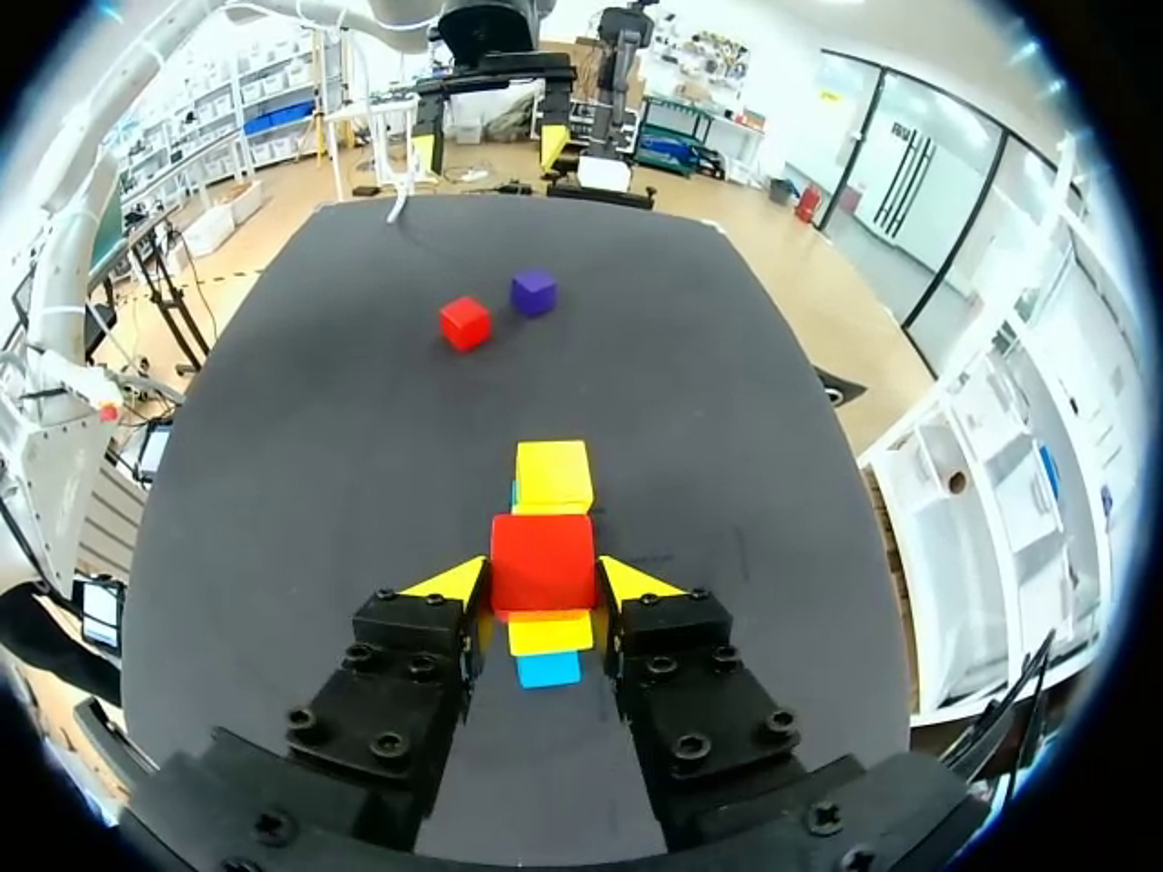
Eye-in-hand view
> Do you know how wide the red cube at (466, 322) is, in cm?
Something like 3.9cm.
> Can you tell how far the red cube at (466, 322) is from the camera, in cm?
Approximately 29.8cm.
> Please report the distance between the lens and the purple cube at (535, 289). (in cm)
Roughly 33.3cm.
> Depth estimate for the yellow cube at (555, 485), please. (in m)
Somewhere near 0.158m.
